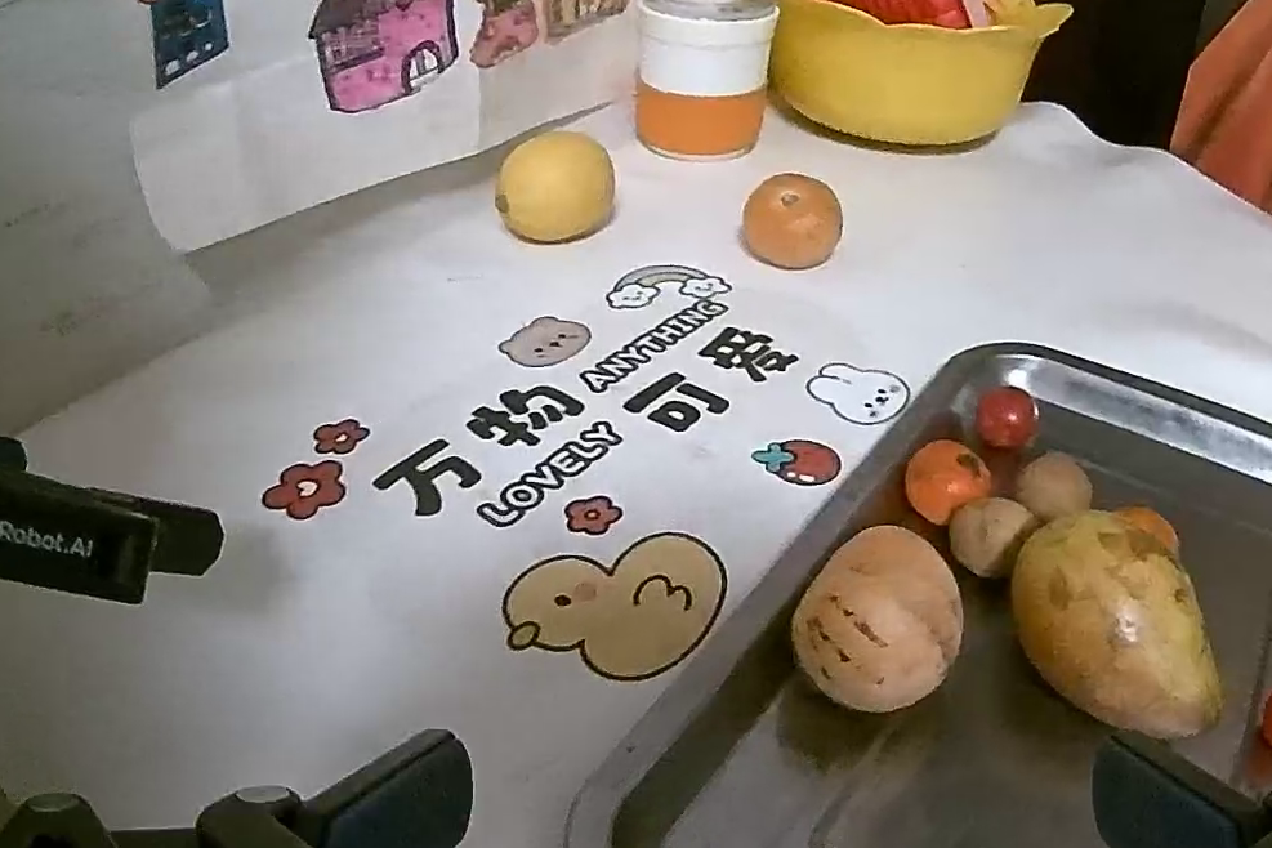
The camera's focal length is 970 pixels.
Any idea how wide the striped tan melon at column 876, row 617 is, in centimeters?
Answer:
About 4.3 centimeters
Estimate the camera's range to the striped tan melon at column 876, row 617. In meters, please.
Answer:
About 0.241 meters
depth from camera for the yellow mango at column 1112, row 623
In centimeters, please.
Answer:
About 24.4 centimeters
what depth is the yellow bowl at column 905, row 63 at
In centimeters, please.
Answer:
About 52.8 centimeters
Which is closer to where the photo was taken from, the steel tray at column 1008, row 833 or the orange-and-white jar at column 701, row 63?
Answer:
The steel tray
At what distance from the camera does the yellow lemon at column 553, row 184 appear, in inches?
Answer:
About 17.1 inches
